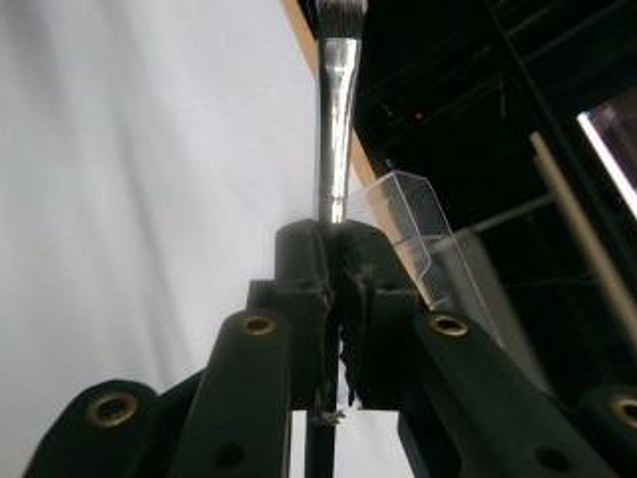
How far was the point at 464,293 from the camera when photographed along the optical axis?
0.306 metres

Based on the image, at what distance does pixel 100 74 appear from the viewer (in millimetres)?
249

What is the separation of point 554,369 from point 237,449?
6.561ft

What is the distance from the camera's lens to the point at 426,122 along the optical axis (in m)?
1.654

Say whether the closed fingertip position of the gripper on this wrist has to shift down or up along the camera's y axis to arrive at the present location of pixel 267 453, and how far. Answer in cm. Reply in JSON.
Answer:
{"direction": "down", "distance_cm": 1.8}

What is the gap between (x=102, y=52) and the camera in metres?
0.258

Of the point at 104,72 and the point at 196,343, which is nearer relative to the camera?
the point at 196,343

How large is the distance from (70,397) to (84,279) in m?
0.052

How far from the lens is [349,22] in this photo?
0.293 ft

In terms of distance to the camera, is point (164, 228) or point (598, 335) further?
point (598, 335)

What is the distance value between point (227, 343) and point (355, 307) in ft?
0.087

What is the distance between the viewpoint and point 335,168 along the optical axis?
0.093 meters

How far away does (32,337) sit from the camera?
167 millimetres

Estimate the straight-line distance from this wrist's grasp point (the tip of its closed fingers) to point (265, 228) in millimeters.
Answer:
207

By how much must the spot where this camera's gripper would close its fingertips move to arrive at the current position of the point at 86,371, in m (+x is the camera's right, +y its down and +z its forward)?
(-0.099, 0.051, 0.065)

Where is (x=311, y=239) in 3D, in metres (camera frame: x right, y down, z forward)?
(-0.002, 0.000, 0.093)

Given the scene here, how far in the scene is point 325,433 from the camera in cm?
9.1

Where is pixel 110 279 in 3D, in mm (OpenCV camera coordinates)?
(-101, 20, 203)

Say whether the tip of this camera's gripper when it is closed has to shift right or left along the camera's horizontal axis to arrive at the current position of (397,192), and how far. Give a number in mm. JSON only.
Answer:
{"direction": "right", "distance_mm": 48}

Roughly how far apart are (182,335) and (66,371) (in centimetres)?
6.1

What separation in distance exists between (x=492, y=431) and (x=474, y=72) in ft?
5.760

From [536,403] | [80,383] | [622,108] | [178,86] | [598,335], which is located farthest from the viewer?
[598,335]

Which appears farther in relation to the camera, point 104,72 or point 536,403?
point 104,72

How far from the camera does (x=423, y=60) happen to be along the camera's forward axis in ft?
4.772

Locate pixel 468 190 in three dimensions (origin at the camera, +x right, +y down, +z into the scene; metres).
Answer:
(0.737, -0.241, 2.199)

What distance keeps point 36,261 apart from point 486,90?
62.49 inches

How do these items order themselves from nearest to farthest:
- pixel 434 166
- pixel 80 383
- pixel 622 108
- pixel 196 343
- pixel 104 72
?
pixel 80 383, pixel 196 343, pixel 104 72, pixel 622 108, pixel 434 166
